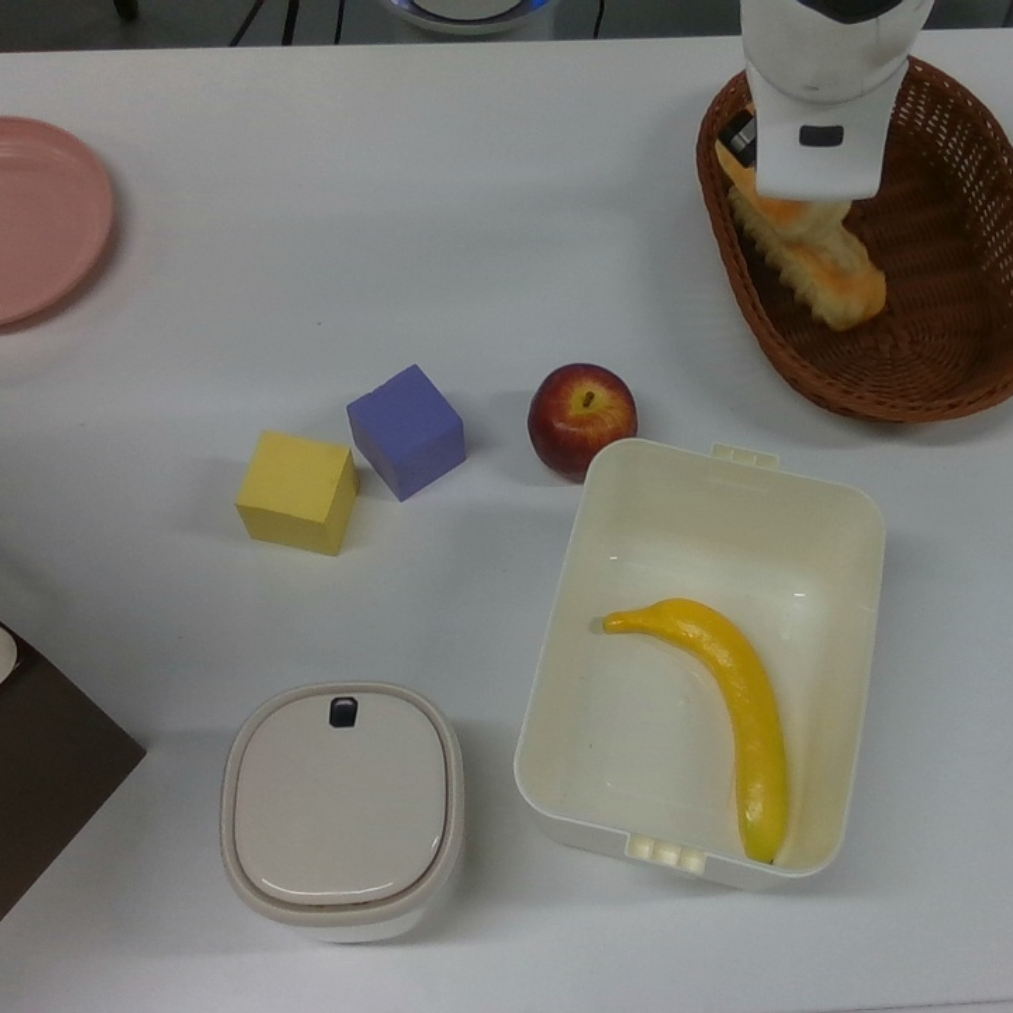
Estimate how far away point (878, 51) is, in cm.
53.4
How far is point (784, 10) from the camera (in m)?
0.509
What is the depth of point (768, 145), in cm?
64.1
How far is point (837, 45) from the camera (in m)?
0.519
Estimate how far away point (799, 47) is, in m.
0.530
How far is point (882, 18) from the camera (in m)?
0.504
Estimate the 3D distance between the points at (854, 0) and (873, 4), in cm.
0.8
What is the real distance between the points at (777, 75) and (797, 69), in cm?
4.3
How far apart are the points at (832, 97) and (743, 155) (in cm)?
13.9
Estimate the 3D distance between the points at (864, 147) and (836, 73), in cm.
8.2
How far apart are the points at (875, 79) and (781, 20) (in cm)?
10.5
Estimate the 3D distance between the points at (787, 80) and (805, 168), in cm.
5.0
